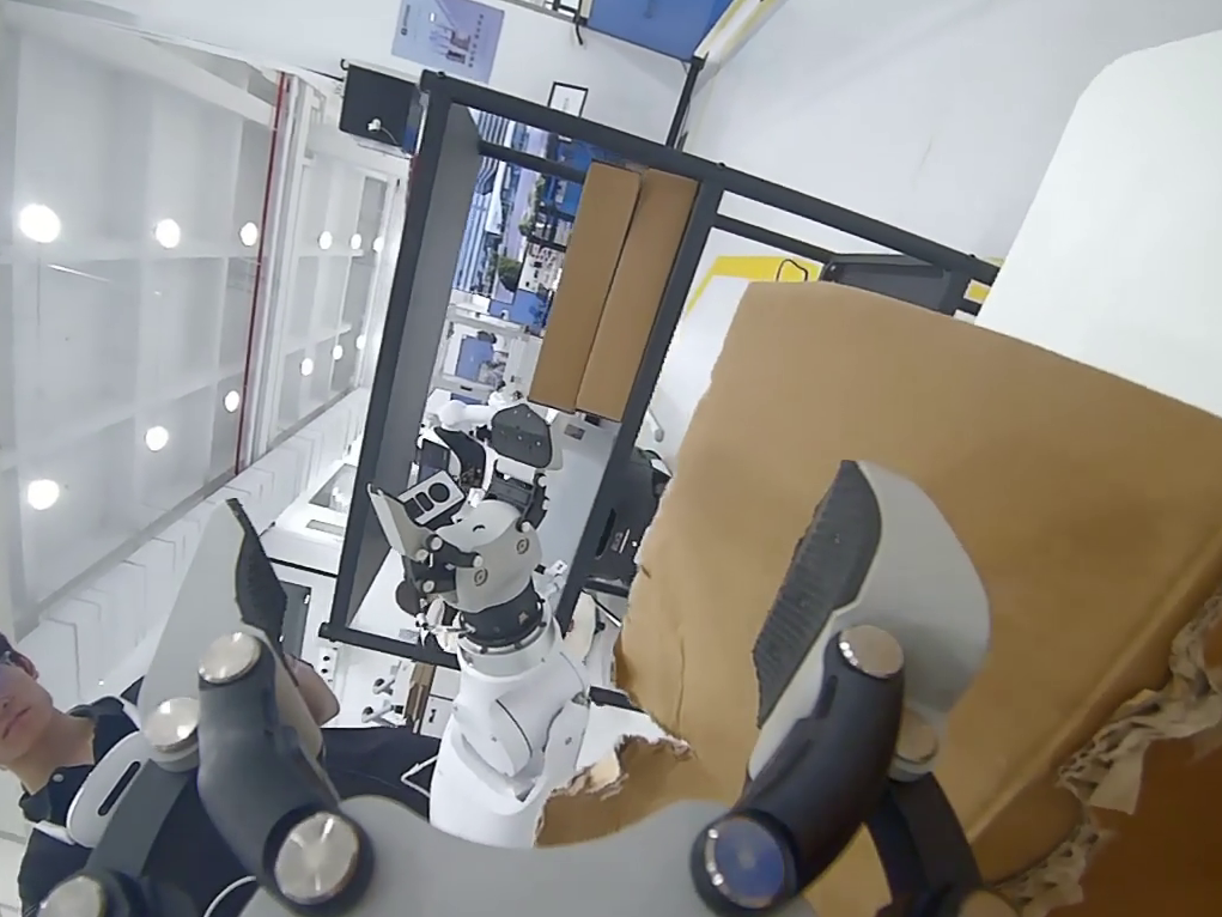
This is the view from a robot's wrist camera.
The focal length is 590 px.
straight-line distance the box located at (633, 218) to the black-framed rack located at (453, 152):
23.5cm
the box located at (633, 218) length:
28.2cm
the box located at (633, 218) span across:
11.7cm
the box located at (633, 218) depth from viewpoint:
65.1cm
